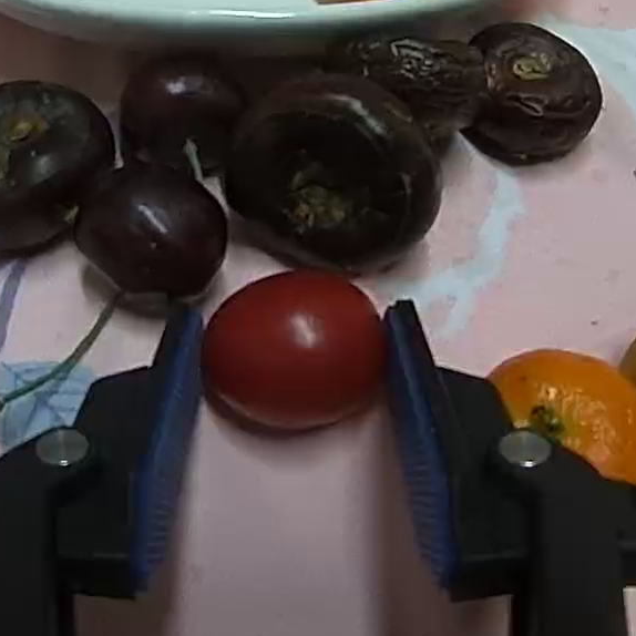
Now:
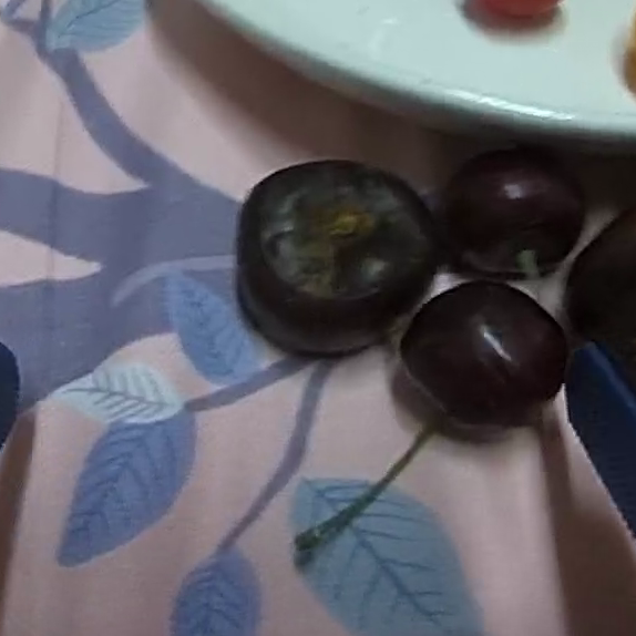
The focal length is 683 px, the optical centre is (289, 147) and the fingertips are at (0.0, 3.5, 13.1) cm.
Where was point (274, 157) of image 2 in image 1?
out of view
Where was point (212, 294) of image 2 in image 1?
out of view
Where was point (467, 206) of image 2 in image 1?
[130, 106]
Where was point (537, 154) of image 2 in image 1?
[204, 57]
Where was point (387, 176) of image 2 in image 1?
[66, 90]
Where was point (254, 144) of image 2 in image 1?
out of view
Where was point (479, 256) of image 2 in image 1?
[150, 153]
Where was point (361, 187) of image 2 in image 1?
[40, 100]
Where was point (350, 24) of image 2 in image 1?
out of view
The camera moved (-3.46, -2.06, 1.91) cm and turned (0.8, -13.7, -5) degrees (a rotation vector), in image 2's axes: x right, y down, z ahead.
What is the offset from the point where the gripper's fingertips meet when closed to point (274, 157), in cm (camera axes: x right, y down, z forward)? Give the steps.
In image 1: out of view, so can't triangulate
Estimated depth ≈ 17.0 cm
Right of the camera = (x - centre x) · depth / focal length = (274 - 289) · 17.0 / 683 = -0.4 cm
Down from the camera = (y - centre y) · depth / focal length = (157 - 147) · 17.0 / 683 = 0.2 cm
Offset = (right, down, depth) - fingertips = (-0.4, 0.2, 17.0) - (0.0, 3.5, 13.1) = (-0.4, -3.3, 3.9) cm
Between the fingers? no
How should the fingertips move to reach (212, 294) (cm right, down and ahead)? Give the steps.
In image 1: out of view, so can't triangulate
Estimated depth ≈ 14.4 cm
Right of the camera = (x - centre x) · depth / focal length = (212 - 289) · 14.4 / 683 = -1.6 cm
Down from the camera = (y - centre y) · depth / focal length = (294 - 147) · 14.4 / 683 = 3.1 cm
Offset = (right, down, depth) - fingertips = (-1.6, 3.1, 14.4) - (0.0, 3.5, 13.1) = (-1.6, -0.4, 1.3) cm
Between the fingers? maybe
